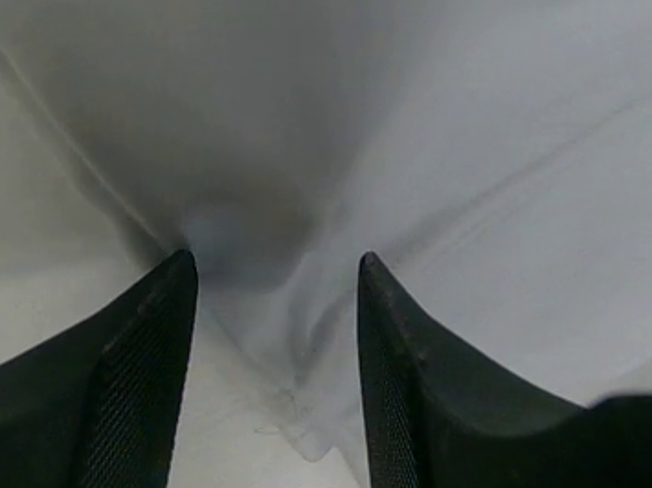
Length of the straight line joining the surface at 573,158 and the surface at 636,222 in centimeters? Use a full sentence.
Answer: Going straight from the surface at 573,158 to the surface at 636,222 covers 4.0 cm.
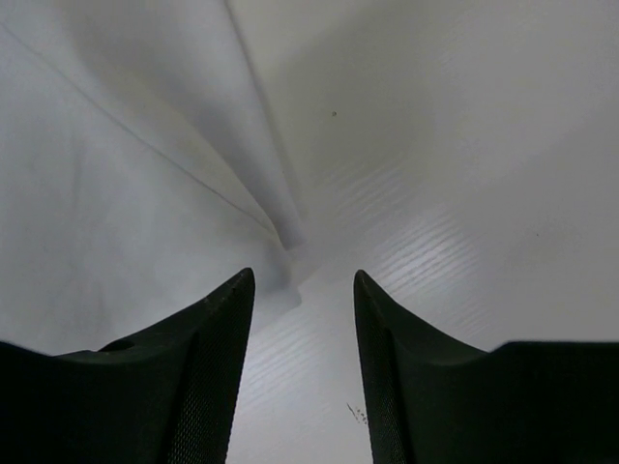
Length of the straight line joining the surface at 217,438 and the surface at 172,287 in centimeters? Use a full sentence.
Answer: Going straight from the surface at 217,438 to the surface at 172,287 covers 9.8 cm.
